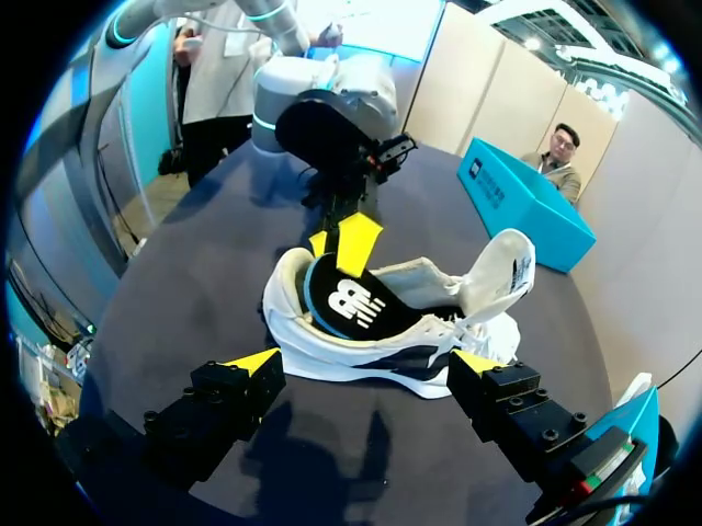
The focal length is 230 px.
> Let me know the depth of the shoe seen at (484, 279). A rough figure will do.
Around 0.18 metres
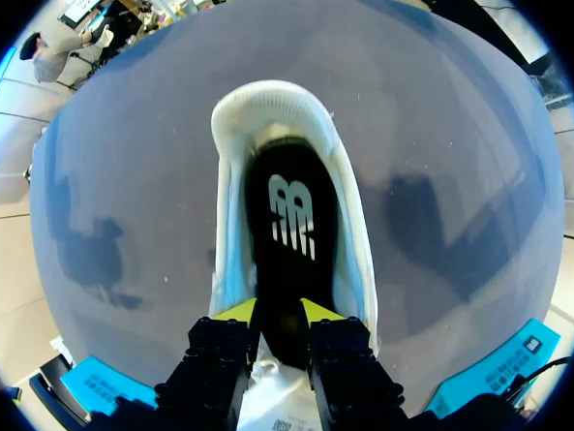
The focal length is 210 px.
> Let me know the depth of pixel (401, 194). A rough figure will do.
Around 0.17 metres
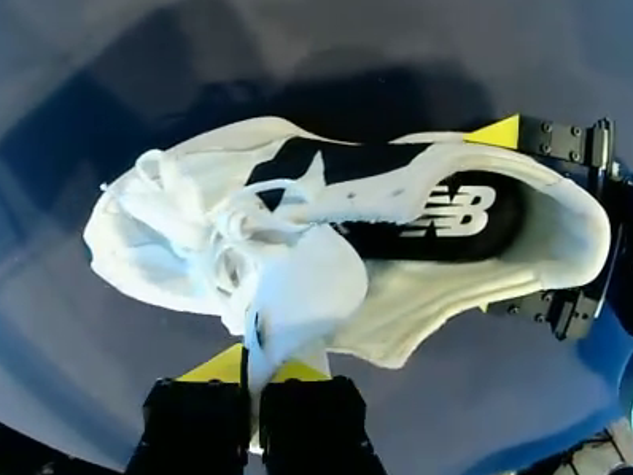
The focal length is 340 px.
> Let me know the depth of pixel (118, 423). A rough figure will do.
Around 0.29 metres
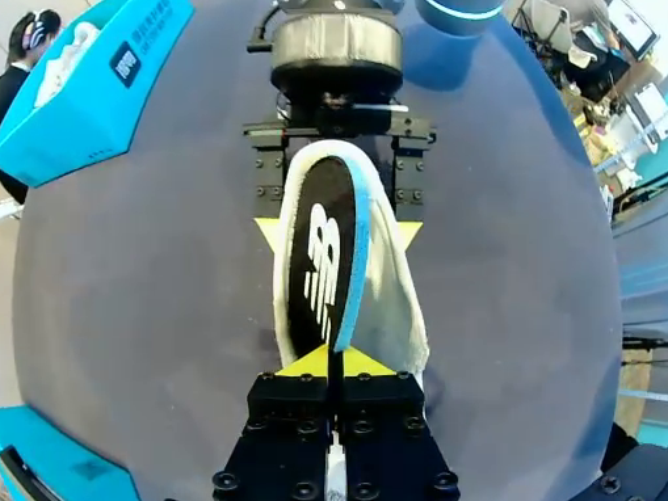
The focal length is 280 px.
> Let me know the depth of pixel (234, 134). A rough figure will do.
Around 0.27 metres
